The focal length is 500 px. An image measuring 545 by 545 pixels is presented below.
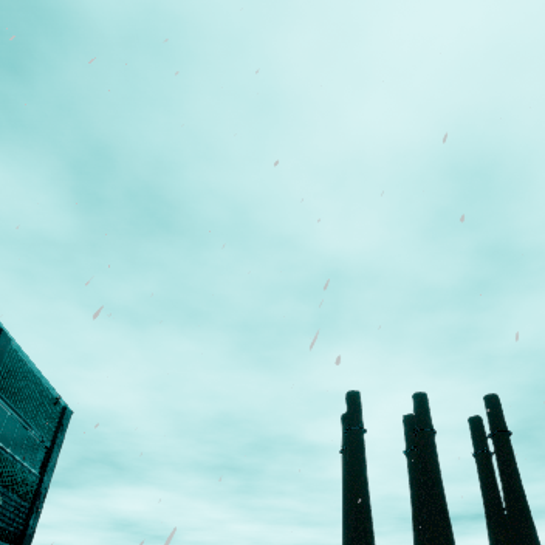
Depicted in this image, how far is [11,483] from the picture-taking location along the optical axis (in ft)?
77.1

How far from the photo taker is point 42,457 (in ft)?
87.4

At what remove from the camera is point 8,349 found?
23420mm

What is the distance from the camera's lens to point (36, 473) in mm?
25713

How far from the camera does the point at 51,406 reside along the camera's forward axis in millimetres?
27418

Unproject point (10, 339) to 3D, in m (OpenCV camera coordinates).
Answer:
(-11.96, 3.23, 23.17)

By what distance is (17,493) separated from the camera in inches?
945

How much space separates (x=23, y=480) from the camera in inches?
967

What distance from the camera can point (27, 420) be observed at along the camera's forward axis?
24.9 m

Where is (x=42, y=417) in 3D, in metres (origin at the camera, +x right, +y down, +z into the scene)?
(-12.10, 7.82, 26.41)

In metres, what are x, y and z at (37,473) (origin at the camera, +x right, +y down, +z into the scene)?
(-12.31, 10.73, 26.13)

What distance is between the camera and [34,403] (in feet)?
84.2
